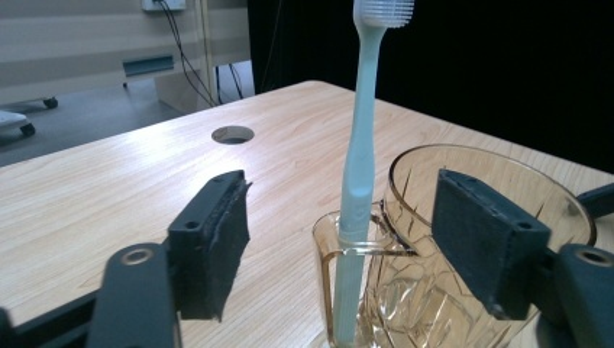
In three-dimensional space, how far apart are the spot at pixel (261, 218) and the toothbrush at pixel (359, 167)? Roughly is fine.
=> About 0.16m.
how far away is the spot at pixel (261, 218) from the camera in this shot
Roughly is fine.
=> About 0.25m.
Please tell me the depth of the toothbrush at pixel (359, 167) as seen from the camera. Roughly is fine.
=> About 0.11m.
